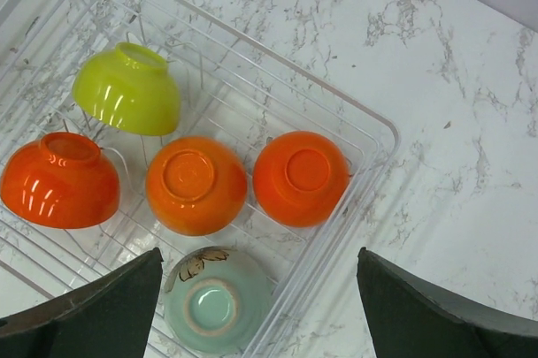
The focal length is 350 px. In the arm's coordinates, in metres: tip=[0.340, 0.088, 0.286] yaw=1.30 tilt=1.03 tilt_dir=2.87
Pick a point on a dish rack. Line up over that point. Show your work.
Dish rack: at (371, 149)
Going straight down, the gripper lands at: (260, 267)
Error right in the picture ≈ 0.139 m
Error up in the picture ≈ 0.146 m
Picture right, in the arm's axes = (cos(yaw), sin(yaw)) = (cos(1.30), sin(1.30)) = (0.267, 0.964)
Picture up, in the arm's axes = (-sin(yaw), cos(yaw)) = (-0.964, 0.267)
Move = error right × picture right + error up × picture up = 0.139 × (0.267, 0.964) + 0.146 × (-0.964, 0.267) = (-0.104, 0.173) m
Target = tip + move = (0.340, 0.088) + (-0.104, 0.173) = (0.236, 0.261) m
Distance to move = √((-0.104)² + 0.173²) = 0.202 m
Lined up to begin with (within 0.02 m)? 0.202 ≥ 0.02, so no
